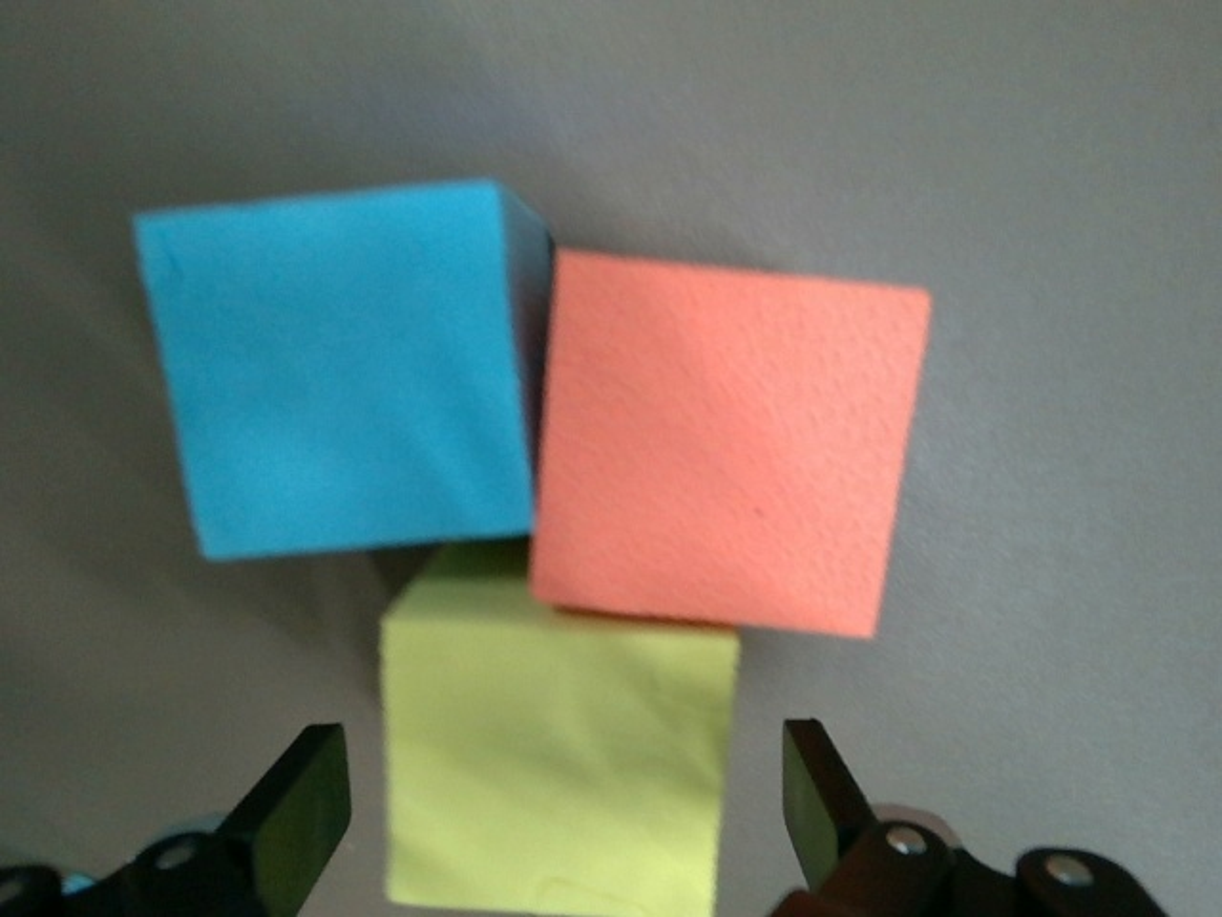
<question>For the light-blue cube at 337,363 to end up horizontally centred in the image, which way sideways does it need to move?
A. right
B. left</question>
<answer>A.</answer>
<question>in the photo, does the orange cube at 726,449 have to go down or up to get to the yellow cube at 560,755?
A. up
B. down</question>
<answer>B.</answer>
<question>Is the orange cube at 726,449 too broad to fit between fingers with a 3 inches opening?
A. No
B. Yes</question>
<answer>A.</answer>
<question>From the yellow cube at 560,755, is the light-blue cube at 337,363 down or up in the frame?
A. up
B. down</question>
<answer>A.</answer>
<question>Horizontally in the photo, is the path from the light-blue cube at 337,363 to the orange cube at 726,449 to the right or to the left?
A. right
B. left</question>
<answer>A.</answer>
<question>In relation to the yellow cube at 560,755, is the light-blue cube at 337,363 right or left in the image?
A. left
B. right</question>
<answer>A.</answer>
